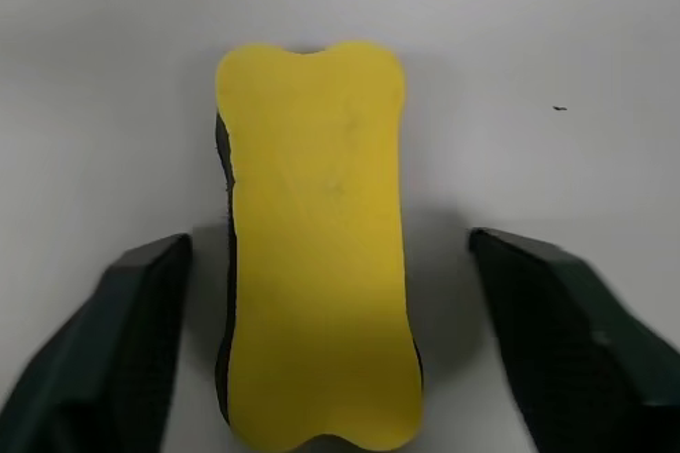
How long is the yellow block located at x=322, y=362, measured along its longest visible side? Report lengths in meters.
Answer: It's 0.066 m long.
Across, is the yellow block located at x=322, y=362 bigger than 0.06 m? Reply YES or NO.
Answer: NO
How far is the yellow block located at x=322, y=362 from me, looking through this camera? Report lengths in meters.
Answer: Somewhere near 0.086 m.
